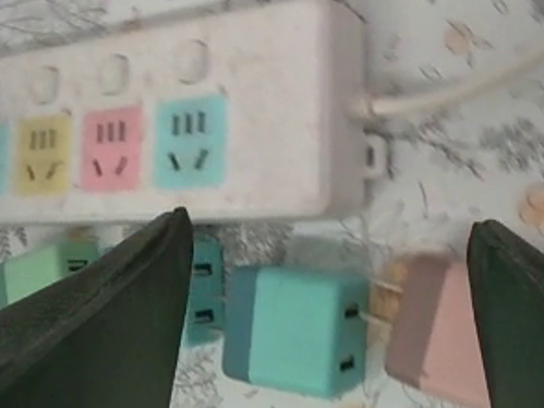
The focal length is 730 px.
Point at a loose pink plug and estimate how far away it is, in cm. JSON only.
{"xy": [436, 333], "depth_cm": 22.0}
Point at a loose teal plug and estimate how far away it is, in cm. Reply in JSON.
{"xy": [294, 329], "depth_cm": 24.6}
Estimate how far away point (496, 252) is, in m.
0.122
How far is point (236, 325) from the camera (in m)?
0.257
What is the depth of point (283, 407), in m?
0.275
